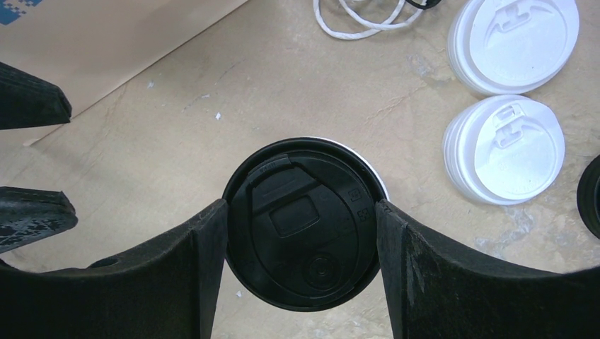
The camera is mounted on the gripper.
[request] Is the separation between the surface at (571, 234) and the camera under 50 centimeters?
[reply] Yes
[request] Which of the two, the surface at (337, 230) or the surface at (379, 41), is further from the camera?
[reply] The surface at (379, 41)
[request] Tell me how far into the scene the surface at (550, 234) sits, measured from the camera.
[reply] Around 26 centimeters
[request] Compute the depth of the surface at (516, 37) in camera coordinates.
[reply] Around 23 centimeters
